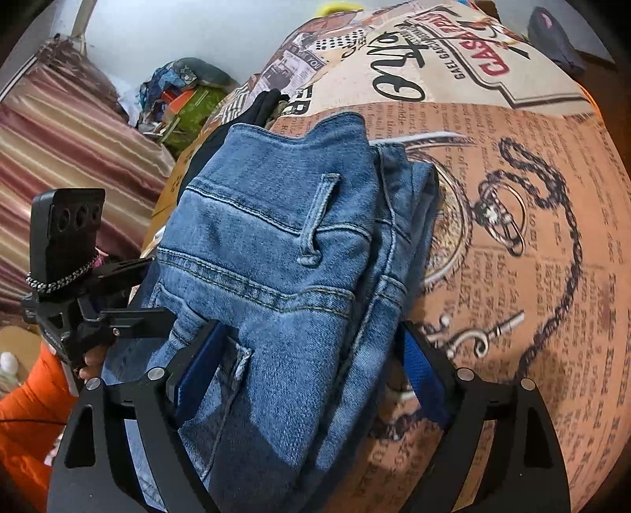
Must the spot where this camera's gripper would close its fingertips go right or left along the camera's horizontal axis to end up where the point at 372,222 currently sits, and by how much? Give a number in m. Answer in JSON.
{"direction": "right", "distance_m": 0.029}

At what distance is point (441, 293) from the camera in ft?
0.404

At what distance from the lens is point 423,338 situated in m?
0.090

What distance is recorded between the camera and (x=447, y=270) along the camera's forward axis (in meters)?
0.129

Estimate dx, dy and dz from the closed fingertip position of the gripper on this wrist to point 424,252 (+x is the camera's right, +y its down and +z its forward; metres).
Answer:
(0.069, -0.042, 0.005)

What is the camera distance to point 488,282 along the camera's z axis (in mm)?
116

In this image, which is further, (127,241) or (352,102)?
(127,241)

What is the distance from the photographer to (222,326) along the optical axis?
0.109 m

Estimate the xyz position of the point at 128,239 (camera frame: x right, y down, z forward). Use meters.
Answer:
(-1.259, -0.158, 1.367)

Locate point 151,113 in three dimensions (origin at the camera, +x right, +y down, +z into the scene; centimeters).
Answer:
(-119.2, -113.3, 131.2)

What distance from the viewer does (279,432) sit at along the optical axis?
0.268ft

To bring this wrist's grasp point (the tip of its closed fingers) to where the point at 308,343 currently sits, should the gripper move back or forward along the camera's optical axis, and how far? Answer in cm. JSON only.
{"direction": "back", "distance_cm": 3.6}

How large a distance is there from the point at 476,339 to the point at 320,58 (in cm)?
58.1

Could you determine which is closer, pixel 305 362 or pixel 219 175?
pixel 305 362

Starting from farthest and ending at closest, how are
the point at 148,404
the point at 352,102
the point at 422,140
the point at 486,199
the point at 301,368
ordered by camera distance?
the point at 352,102
the point at 422,140
the point at 486,199
the point at 301,368
the point at 148,404

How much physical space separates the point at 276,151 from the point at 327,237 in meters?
0.082

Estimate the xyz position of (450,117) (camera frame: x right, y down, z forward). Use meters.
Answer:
(0.132, -0.134, 0.169)

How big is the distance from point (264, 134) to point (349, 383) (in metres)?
0.170

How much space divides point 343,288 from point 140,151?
2012 mm

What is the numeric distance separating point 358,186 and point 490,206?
0.336 ft

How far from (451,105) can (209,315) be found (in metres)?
0.269

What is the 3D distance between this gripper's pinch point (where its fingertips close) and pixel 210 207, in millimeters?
94

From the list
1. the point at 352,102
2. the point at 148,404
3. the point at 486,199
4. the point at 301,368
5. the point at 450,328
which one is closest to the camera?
the point at 148,404

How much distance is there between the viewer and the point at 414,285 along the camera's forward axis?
0.416ft

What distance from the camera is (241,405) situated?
98 millimetres

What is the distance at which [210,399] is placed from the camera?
3.99 inches

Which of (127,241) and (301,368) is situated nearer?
(301,368)
